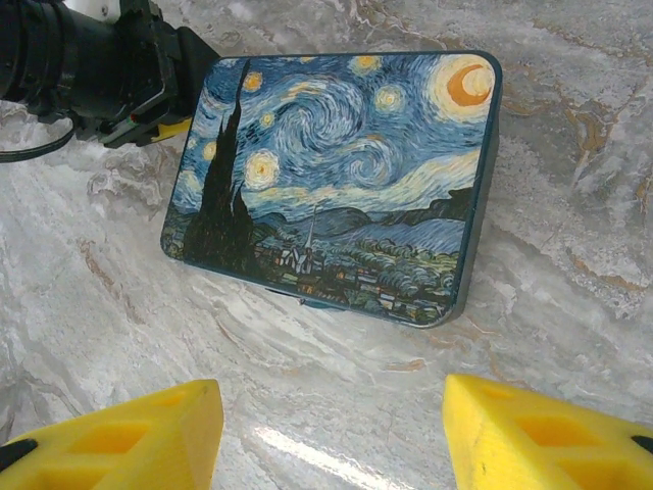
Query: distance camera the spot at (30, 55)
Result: about 7.6in
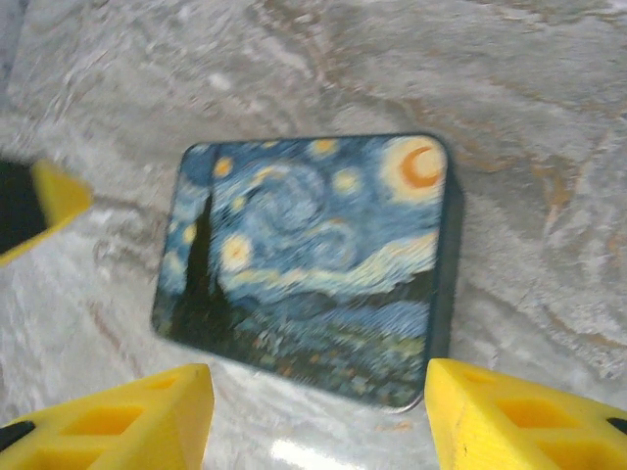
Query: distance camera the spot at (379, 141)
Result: about 7.4in
